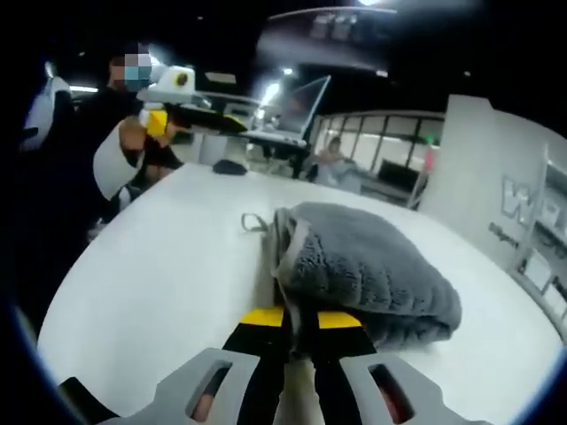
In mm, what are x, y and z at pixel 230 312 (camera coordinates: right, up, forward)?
(-47, -66, 118)

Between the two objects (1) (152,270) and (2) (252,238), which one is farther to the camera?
(2) (252,238)

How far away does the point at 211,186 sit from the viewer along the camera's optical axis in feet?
1.160

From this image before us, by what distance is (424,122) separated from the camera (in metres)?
2.726

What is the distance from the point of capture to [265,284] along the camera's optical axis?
0.158 m

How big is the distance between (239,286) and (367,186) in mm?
2232

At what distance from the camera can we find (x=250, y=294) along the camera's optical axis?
0.464 feet

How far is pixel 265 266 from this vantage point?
0.181 meters

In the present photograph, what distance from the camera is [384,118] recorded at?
3732mm

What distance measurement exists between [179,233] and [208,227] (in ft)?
0.130

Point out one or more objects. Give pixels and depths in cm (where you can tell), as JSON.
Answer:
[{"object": "tabletop", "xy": [151, 292], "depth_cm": 10.3}, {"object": "towel", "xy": [372, 270]}]

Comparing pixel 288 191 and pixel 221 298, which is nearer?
pixel 221 298

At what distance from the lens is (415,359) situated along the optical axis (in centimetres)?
10.3

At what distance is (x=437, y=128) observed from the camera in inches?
97.51

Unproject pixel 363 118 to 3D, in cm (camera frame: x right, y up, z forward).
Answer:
(188.3, 285.2, 442.5)

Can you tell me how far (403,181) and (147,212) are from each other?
370.3 cm

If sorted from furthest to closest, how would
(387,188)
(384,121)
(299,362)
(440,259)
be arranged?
(384,121)
(387,188)
(440,259)
(299,362)

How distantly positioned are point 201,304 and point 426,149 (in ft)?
13.048
